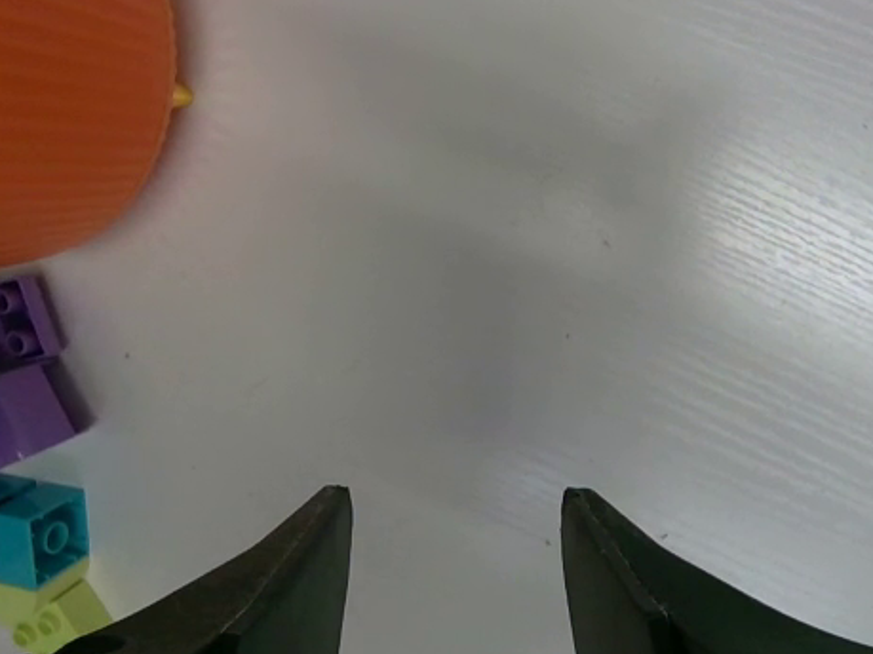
- Ignoring left-right and up-down, how far ahead of the fingers along the approach axis is the small blue brick at (38, 529)? Give it in centimeters.
- around 7.5 cm
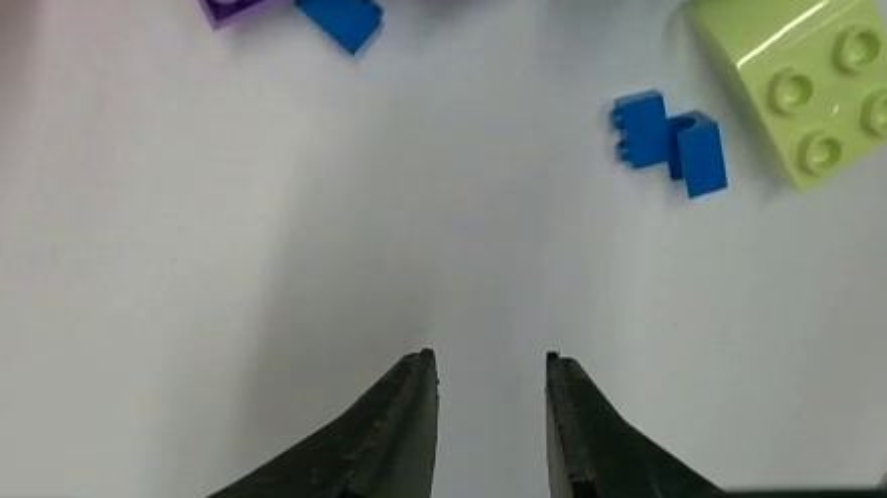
- Ignoring left-right and up-down, how far ahead of the fingers along the approach axis is the yellow-green brick at (791, 31)? Give it in centimeters.
- around 6.3 cm
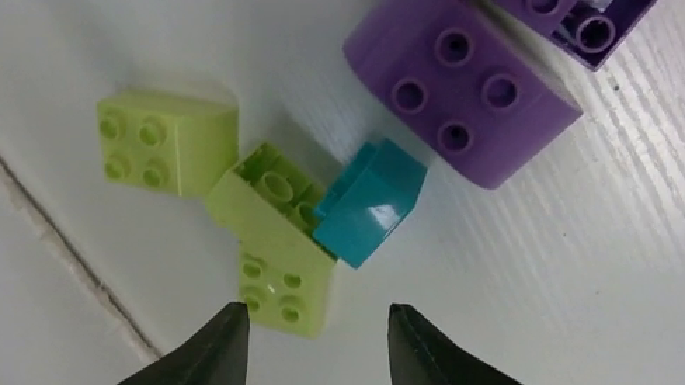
- Ignoring left-right and up-down, how far ahead of the fingers along the approach axis is the blue brick at (375, 193)? Give it in centimeters.
- around 3.9 cm
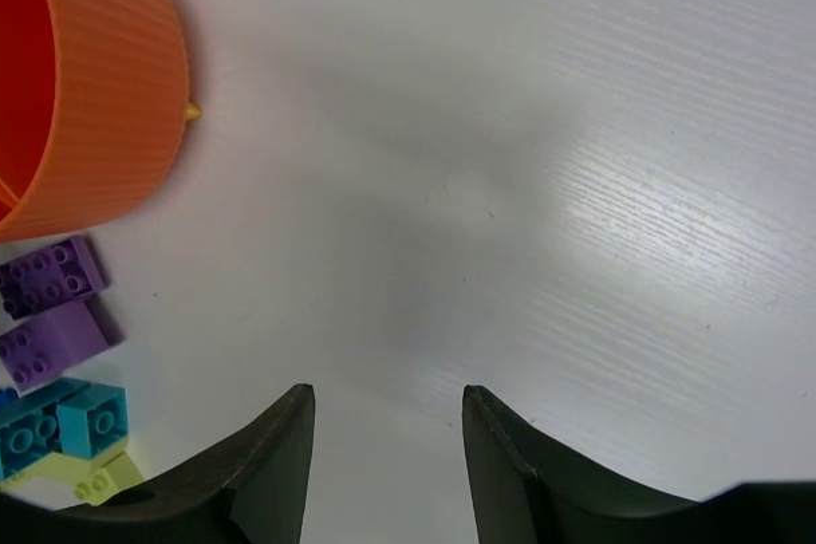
- Ignoring left-right and up-down, how far ahead of the fingers along the approach axis is the small blue brick at (94, 414)? Give it in centimeters.
- around 7.5 cm
